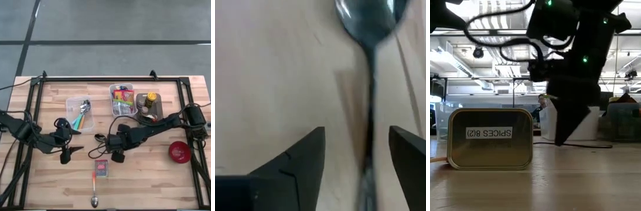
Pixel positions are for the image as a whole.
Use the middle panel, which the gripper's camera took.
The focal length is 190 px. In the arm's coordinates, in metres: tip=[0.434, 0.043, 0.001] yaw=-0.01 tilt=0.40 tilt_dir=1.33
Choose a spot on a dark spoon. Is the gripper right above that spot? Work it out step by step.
Dark spoon: pixel (368, 23)
Spot straight below the gripper: (358, 134)
Offset right in the image ≈ 0.005 m
Offset up in the image ≈ 0.067 m
Image right, in the arm's axes = (cos(yaw), sin(yaw)) = (cos(-0.01), sin(-0.01)) = (1.000, -0.010)
Image up, in the arm's axes = (-sin(yaw), cos(yaw)) = (0.010, 1.000)
Move = offset right * image right + offset up * image up = 0.005 * (1.000, -0.010) + 0.067 * (0.010, 1.000) = (0.006, 0.067) m
Goal = tip + move = (0.434, 0.043) + (0.006, 0.067) = (0.440, 0.110) m
Distance to move = sqrt(0.006^2 + 0.067^2) = 0.067 m
Lined up (within 0.02 m)? 0.067 >= 0.02, so no
